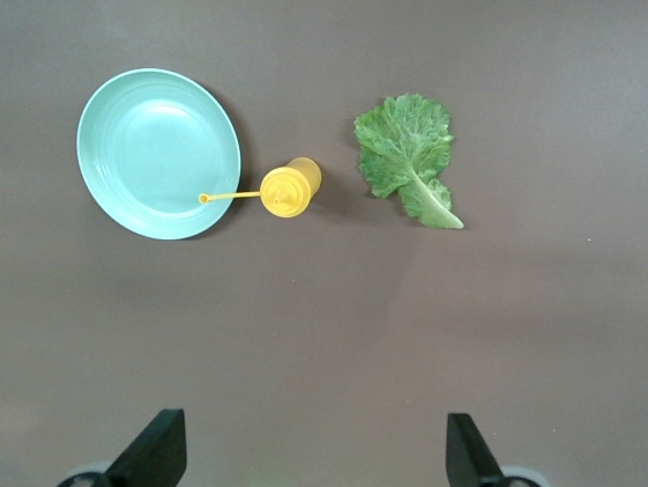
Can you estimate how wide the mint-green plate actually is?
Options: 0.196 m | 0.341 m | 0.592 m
0.196 m
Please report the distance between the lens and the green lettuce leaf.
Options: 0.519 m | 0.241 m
0.519 m
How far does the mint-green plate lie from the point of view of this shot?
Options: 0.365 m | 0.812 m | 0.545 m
0.545 m
